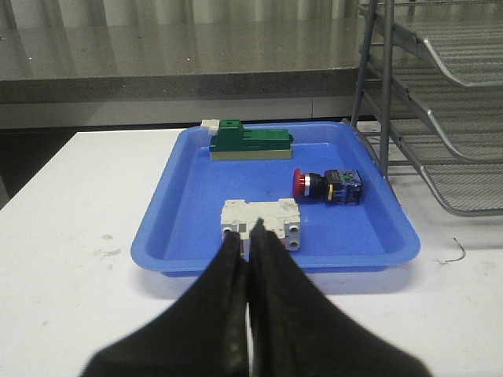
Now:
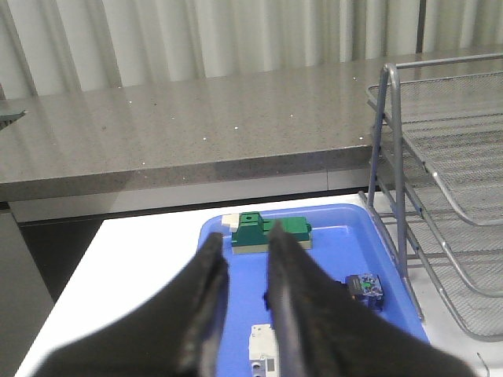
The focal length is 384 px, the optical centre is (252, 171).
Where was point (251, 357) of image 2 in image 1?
[222, 222]
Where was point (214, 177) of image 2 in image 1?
[195, 93]
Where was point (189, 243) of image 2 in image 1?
[165, 151]
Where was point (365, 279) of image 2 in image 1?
[344, 173]
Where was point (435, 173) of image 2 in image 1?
[426, 40]
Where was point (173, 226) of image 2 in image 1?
[150, 139]
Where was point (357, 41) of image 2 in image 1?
out of view
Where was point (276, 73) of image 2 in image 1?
[266, 22]
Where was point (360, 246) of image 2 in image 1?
[341, 157]
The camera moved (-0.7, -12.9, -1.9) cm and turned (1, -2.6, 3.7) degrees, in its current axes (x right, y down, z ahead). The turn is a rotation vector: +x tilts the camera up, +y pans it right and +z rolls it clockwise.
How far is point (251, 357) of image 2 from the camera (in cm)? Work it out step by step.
Same point in image 1: (222, 222)
Lens distortion: small
With the camera's turn undone = (222, 222) rotated by (-1, 2.6, -3.7) degrees = (243, 230)
Disparity in y = 230 - 357 = -127 px
Pixels from centre = 230 - 171 = 59 px
Depth = (focal length * move down - pixels from centre * move ahead) / disparity = (384 * (-12.9) - 59 * (-1.9)) / (-127) = (-4953.6 - (-112.1)) / (-127) = -4841.5 / (-127) = 38.1 cm
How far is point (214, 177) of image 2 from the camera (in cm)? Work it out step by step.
Same point in image 1: (195, 93)
Lens distortion: small
With the camera's turn undone = (195, 93) rotated by (-1, 2.6, -3.7) degrees = (208, 104)
Disparity in y = 104 - 177 = -73 px
Pixels from centre = 104 - 171 = -67 px
Depth = (focal length * move down - pixels from centre * move ahead) / disparity = (384 * (-12.9) - (-67) * (-1.9)) / (-73) = (-4953.6 - 127.3) / (-73) = -5080.9 / (-73) = 69.6 cm
